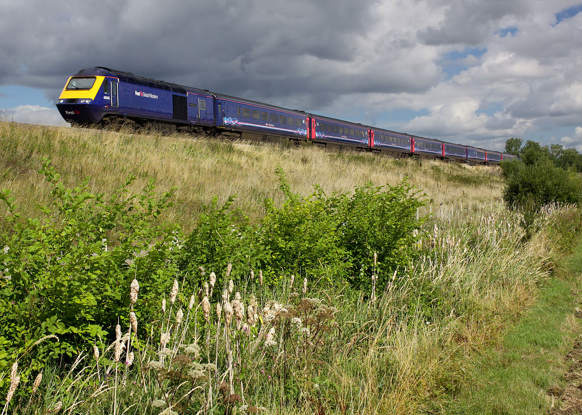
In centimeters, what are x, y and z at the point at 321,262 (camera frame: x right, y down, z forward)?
(37, 66, 500)

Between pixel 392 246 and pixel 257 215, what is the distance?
3736mm

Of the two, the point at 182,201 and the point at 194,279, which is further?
the point at 182,201

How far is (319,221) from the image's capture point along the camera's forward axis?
17.5 ft

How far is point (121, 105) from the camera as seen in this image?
16.5 meters

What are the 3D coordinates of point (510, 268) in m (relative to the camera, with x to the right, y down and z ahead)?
(3.79, 1.05, 7.11)

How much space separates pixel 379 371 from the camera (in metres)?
3.56

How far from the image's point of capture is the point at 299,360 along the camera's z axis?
317cm

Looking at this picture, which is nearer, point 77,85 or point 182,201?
point 182,201

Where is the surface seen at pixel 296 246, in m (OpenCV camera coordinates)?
(0.06, 0.46, 4.91)

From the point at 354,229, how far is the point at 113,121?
1415 centimetres

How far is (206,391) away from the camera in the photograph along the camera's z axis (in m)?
2.64

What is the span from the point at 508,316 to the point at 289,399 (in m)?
4.08

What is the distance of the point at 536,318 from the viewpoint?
582 cm

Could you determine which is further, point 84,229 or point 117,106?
point 117,106

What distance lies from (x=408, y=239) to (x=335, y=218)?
1.02 metres

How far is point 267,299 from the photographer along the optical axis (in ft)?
13.5

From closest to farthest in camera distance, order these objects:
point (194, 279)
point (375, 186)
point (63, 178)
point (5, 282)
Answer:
point (5, 282) < point (194, 279) < point (63, 178) < point (375, 186)

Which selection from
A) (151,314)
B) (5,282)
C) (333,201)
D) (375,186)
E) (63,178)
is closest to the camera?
(5,282)

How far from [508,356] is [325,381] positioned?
266 centimetres

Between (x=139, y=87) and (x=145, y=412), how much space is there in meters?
17.0

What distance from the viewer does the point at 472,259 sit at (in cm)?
699

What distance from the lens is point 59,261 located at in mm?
2924
